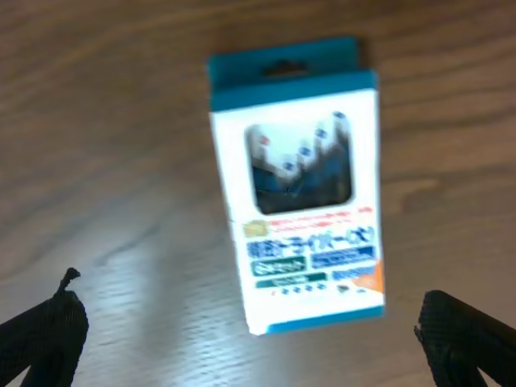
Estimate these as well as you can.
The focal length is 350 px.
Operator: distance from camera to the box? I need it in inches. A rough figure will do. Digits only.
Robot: 6
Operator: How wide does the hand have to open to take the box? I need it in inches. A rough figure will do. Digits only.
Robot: 3
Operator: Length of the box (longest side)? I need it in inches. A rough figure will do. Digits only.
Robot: 6
